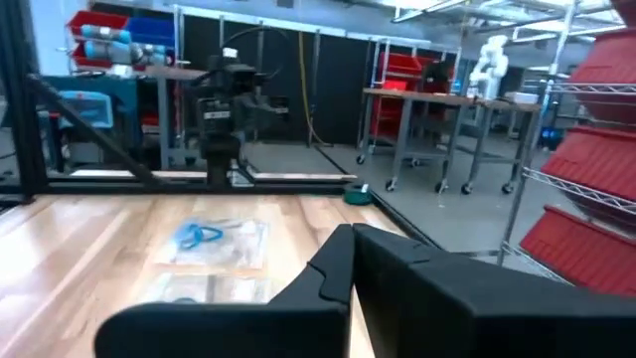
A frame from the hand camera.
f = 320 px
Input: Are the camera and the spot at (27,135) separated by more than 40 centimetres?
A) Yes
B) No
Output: A
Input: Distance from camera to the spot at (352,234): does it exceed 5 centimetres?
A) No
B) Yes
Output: B
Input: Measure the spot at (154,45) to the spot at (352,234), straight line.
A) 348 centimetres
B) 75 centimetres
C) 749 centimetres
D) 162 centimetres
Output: A
